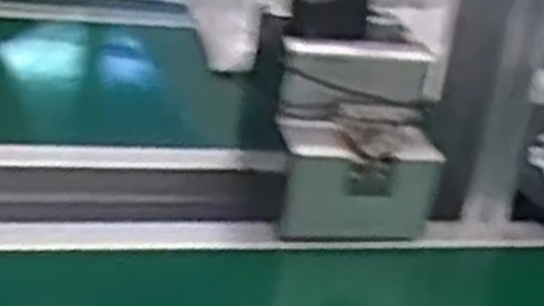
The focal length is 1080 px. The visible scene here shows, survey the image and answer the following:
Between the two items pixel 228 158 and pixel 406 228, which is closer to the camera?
pixel 406 228

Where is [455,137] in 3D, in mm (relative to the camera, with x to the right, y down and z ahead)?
(165, -13, 963)

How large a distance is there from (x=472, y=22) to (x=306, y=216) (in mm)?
248

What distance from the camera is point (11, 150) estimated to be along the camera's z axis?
3.112 ft

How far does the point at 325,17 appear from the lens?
0.893 m

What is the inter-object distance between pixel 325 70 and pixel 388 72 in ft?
0.166

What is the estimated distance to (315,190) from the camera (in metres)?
0.848

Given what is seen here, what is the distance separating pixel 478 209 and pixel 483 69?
0.402 ft

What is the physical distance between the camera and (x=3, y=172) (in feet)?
3.036

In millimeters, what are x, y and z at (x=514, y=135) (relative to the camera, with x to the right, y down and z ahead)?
(211, -15, 929)

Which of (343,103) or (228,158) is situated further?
(228,158)

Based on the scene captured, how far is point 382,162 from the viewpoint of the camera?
852 mm

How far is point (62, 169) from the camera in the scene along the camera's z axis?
933 millimetres

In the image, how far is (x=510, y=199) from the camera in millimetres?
949

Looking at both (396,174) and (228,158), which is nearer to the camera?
(396,174)

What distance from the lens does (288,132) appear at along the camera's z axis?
2.793ft

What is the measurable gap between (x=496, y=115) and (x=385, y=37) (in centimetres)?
11.6

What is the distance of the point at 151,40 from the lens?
1.339 m

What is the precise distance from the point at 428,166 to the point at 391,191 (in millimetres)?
35

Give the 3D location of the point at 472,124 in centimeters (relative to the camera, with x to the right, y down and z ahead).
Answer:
(17.6, -2.5, 94.3)

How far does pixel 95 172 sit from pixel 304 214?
198 mm
